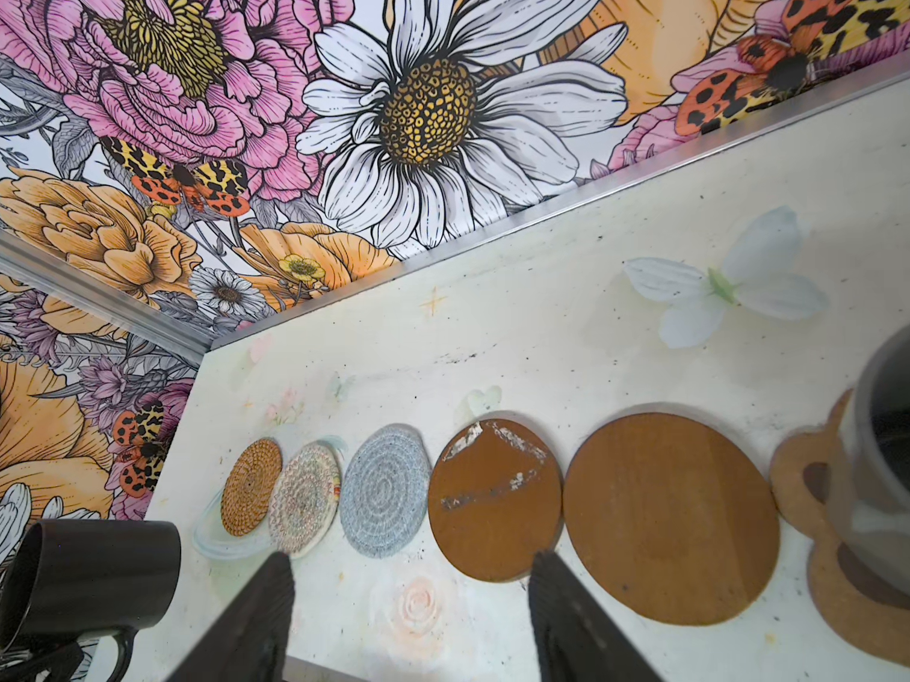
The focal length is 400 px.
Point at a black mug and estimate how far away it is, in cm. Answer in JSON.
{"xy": [91, 578], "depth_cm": 29.3}
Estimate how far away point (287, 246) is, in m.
0.55
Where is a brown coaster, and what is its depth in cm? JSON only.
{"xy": [496, 482], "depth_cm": 30.6}
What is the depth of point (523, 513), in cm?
28.6
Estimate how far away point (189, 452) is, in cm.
63.8
